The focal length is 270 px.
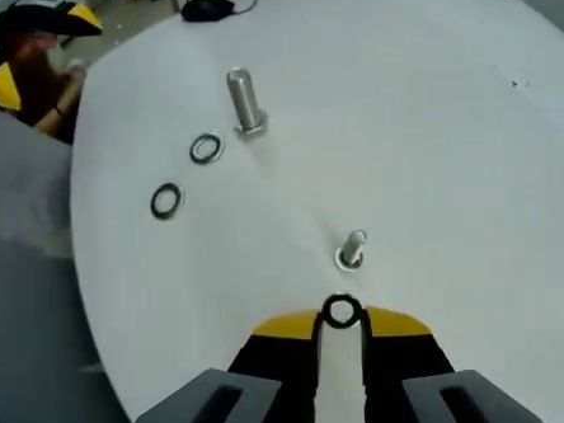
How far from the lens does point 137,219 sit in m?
0.23

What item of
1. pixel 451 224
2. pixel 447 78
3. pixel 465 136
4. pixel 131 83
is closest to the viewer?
pixel 451 224

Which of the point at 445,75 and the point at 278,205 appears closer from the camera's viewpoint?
the point at 278,205

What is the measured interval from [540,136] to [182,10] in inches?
23.65

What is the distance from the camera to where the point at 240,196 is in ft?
0.74

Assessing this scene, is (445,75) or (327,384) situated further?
(445,75)

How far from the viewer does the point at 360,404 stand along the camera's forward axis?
15.1 centimetres

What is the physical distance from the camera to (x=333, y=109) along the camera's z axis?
24.9cm

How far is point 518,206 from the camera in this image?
18.2 cm

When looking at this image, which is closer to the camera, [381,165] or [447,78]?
[381,165]

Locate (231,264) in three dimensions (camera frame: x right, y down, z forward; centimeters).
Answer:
(-3.9, 4.1, 20.4)

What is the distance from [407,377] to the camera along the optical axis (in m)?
0.06

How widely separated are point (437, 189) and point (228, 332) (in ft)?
0.67

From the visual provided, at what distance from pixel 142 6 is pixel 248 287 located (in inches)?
152.18

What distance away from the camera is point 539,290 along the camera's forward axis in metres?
0.15

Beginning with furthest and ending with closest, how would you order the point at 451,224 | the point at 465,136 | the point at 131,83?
the point at 131,83 > the point at 465,136 > the point at 451,224

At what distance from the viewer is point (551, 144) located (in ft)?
0.65

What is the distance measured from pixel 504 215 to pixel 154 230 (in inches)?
12.51

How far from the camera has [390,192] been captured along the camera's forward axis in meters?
0.21

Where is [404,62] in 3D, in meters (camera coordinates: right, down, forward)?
(0.143, -0.182, 0.267)

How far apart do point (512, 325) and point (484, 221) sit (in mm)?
98

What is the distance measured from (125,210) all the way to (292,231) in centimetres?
17.0

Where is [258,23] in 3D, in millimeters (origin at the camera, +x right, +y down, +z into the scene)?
(-49, -281, 337)
